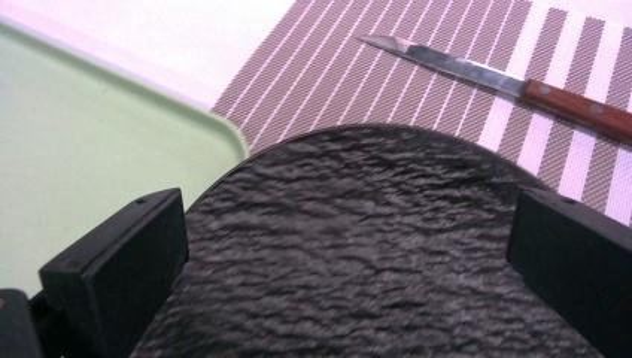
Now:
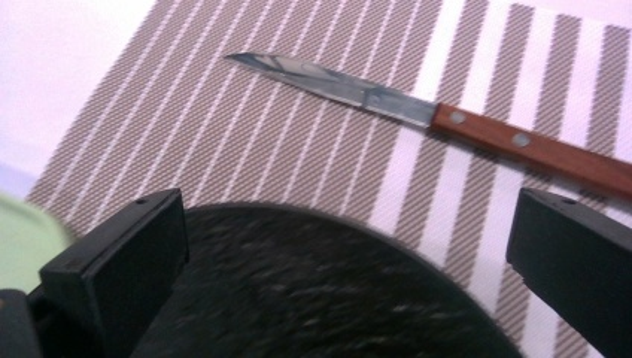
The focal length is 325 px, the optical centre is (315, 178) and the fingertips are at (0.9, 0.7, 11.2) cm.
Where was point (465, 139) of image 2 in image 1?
[549, 107]
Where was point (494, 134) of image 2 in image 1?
[574, 104]
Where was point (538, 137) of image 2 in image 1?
[610, 108]
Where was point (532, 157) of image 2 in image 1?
[607, 122]
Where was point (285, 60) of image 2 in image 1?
[404, 42]
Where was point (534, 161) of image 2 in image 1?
[608, 126]
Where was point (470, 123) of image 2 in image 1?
[554, 94]
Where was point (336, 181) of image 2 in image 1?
[445, 129]
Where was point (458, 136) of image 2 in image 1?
[543, 105]
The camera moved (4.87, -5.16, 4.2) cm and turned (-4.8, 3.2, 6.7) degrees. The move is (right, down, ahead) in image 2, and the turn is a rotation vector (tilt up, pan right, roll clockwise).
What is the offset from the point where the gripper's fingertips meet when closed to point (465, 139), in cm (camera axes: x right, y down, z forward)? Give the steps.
In image 1: (549, 107)
Lens distortion: small
Corrected for the turn = (549, 107) rotated by (4.8, -3.2, -6.7) degrees = (517, 55)
Shift in y = 55 - 139 = -84 px
Pixels from centre = 55 - 178 = -123 px
Depth = (focal length × move down - pixels from centre × move ahead) / shift = (325 × (-5.16) - (-123) × 4.2) / (-84) = (-1677 - (-516.6)) / (-84) = -1160.4 / (-84) = 13.8 cm
Right of the camera = (x - centre x) × depth / focal length = (465 - 315) × 13.8 / 325 = 6.4 cm
Down from the camera = (y - centre y) × depth / focal length = (139 - 178) × 13.8 / 325 = -1.7 cm
Offset = (right, down, depth) - fingertips = (6.4, -1.7, 13.8) - (0.9, 0.7, 11.2) = (5.5, -2.4, 2.6) cm
Would the fingertips close on that exact spot? no
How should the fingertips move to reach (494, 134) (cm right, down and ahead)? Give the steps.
In image 1: (574, 104)
Lens distortion: small
Corrected for the turn = (574, 104) rotated by (4.8, -3.2, -6.7) degrees = (540, 50)
Shift in y = 50 - 134 = -84 px
Pixels from centre = 50 - 178 = -128 px
Depth = (focal length × move down - pixels from centre × move ahead) / shift = (325 × (-5.16) - (-128) × 4.2) / (-84) = (-1677 - (-537.6)) / (-84) = -1139.4 / (-84) = 13.6 cm
Right of the camera = (x - centre x) × depth / focal length = (494 - 315) × 13.6 / 325 = 7.5 cm
Down from the camera = (y - centre y) × depth / focal length = (134 - 178) × 13.6 / 325 = -1.8 cm
Offset = (right, down, depth) - fingertips = (7.5, -1.8, 13.6) - (0.9, 0.7, 11.2) = (6.6, -2.5, 2.4) cm
Would the fingertips close on that exact spot? no
